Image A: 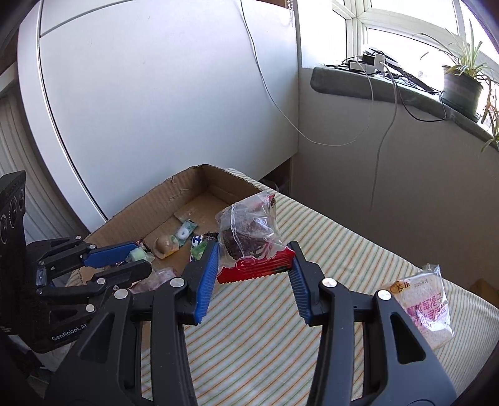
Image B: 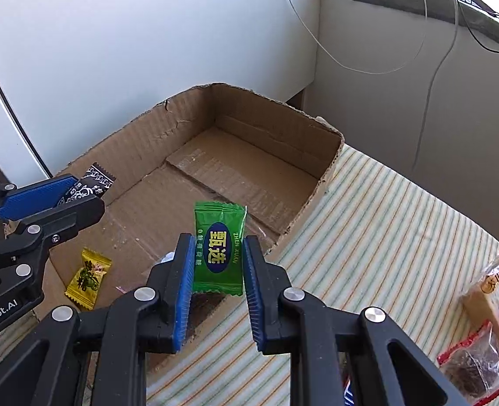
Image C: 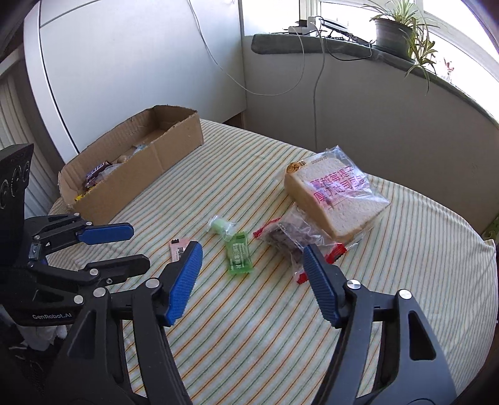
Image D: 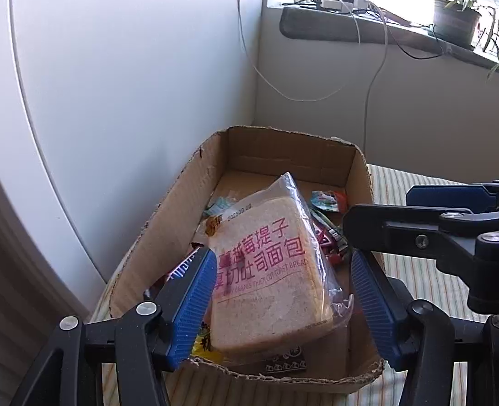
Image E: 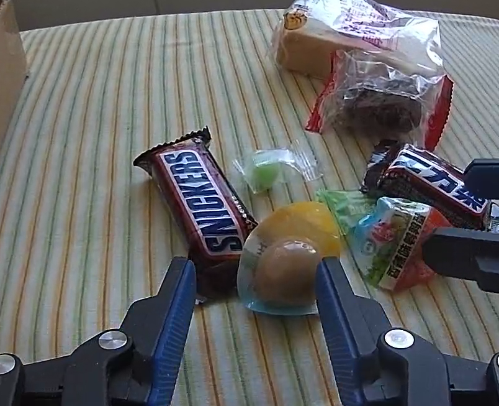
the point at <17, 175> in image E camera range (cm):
17.4
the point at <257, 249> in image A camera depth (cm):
11.1
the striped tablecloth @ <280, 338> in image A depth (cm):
16.5
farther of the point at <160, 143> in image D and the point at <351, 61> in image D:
point at <351, 61> in image D
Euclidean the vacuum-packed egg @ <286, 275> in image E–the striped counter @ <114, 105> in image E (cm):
14.9
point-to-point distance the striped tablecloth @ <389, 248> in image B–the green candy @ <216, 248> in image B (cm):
17.5
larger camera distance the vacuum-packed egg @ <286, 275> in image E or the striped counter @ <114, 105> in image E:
striped counter
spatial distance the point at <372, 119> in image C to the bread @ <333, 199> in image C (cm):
45.8
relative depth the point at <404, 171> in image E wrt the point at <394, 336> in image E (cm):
8.8
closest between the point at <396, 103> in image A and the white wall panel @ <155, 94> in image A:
white wall panel @ <155, 94> in image A
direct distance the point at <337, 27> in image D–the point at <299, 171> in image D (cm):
44.7
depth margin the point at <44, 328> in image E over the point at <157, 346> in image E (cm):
4.5
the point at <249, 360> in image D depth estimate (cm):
17.0
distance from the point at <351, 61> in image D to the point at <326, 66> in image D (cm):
6.4
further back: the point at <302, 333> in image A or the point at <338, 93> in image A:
point at <338, 93> in image A
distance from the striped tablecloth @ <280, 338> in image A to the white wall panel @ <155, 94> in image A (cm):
39.1
